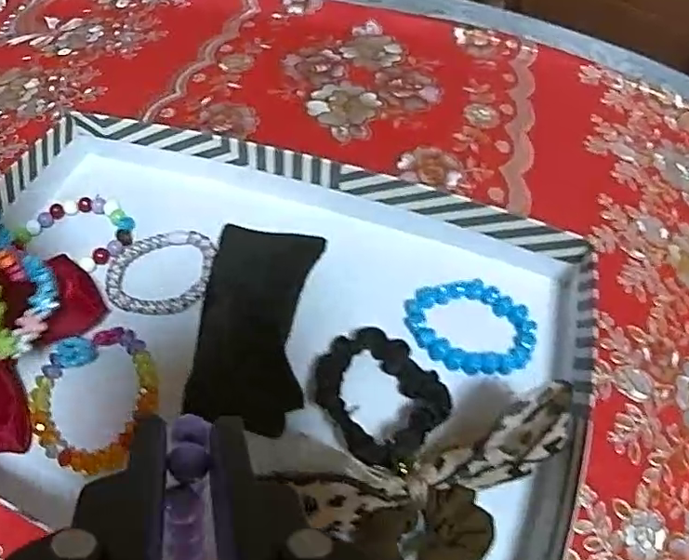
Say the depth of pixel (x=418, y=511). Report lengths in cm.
21.4 centimetres
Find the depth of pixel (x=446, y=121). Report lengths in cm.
40.5 centimetres
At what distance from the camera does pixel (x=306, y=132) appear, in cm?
38.5 centimetres
